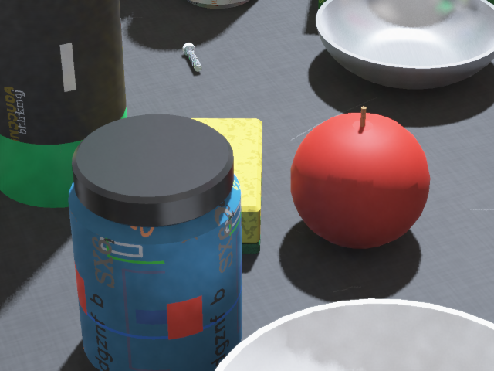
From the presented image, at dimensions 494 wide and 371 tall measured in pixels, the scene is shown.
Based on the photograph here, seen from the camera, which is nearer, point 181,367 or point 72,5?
point 181,367

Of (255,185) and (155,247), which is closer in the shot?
(155,247)

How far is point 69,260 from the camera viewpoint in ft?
2.086

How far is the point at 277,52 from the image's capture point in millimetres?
819

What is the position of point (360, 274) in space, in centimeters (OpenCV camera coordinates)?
(5.7, 4.4, 62.6)

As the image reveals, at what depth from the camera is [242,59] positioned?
0.810 m

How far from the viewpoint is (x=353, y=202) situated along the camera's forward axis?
1.982ft

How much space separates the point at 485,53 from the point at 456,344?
0.873 ft

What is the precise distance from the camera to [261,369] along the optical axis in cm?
52.2

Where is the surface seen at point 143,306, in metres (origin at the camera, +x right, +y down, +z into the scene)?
(-0.043, 0.050, 0.524)

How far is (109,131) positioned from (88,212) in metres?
0.042

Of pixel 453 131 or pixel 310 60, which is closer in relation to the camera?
pixel 453 131

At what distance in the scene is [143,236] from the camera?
50.6 centimetres

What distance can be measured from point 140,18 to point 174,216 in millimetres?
381

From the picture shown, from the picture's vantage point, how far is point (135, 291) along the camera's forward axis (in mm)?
520

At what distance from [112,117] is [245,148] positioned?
0.238ft

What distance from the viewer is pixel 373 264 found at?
63.2cm

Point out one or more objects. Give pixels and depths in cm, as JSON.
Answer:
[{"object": "bolt", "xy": [192, 56], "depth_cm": 80.1}, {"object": "bowl", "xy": [409, 39], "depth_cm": 82.4}]
